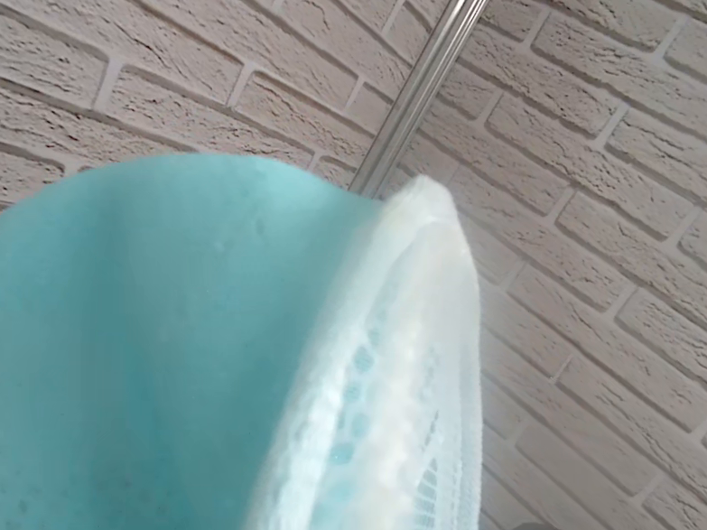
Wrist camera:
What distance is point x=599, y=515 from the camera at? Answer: About 70.9 centimeters
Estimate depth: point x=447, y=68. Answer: About 85.7 centimeters
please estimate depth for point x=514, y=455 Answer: About 76.2 centimeters
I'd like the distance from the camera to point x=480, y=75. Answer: About 84.0 centimeters
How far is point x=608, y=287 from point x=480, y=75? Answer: About 30.1 centimeters
